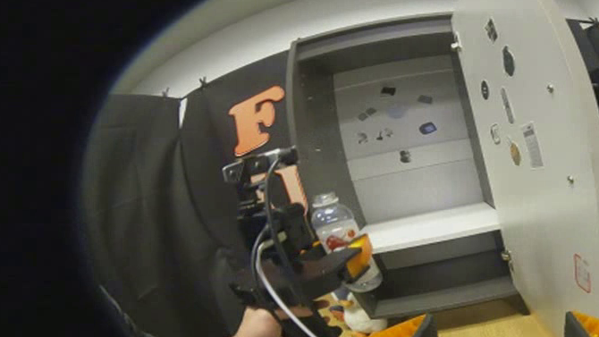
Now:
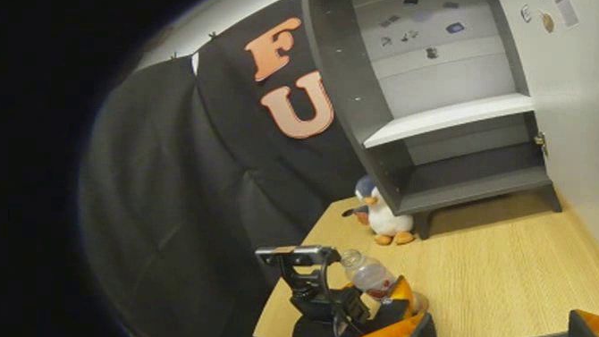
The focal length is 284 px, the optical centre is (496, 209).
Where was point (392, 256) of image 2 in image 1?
out of view
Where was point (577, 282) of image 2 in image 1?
out of view
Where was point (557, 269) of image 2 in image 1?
out of view
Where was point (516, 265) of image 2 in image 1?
out of view
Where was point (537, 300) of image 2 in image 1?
out of view
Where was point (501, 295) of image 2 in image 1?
out of view
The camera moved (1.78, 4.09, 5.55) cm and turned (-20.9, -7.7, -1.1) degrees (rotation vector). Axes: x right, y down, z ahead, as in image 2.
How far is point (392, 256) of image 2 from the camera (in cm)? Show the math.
In image 1: out of view, so can't triangulate
Depth by eye ≈ 73.4 cm
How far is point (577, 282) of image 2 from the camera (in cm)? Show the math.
In image 1: out of view, so can't triangulate
Depth by eye ≈ 50.4 cm
